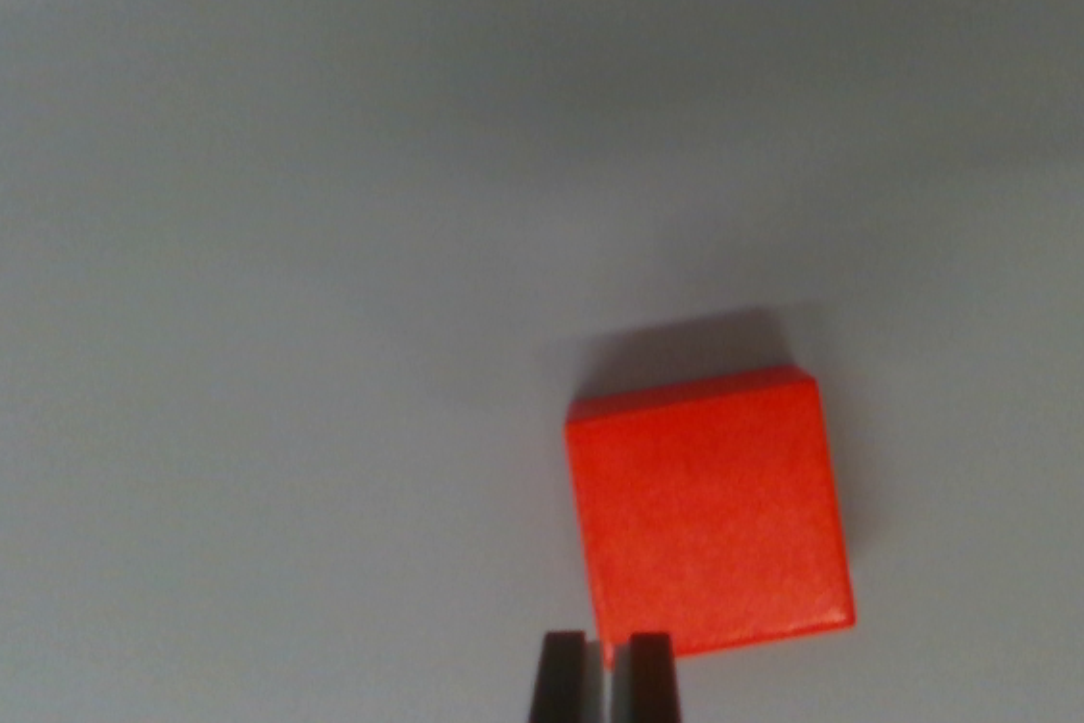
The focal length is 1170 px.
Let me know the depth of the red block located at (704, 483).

20.6 centimetres.

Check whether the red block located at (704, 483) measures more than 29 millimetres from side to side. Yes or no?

Yes.

